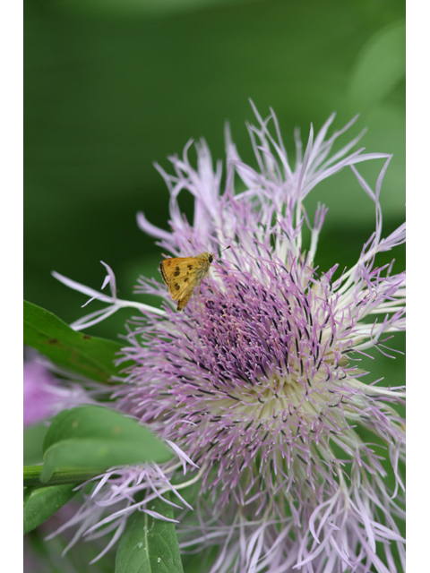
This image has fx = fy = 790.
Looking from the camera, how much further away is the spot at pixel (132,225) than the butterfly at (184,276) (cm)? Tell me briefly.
By about 5.5 cm.
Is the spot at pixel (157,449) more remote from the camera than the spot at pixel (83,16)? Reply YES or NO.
NO
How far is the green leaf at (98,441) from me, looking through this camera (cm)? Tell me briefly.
Close to 16.0 cm.
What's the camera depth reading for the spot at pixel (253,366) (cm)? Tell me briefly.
It's roughly 20.0 cm from the lens.
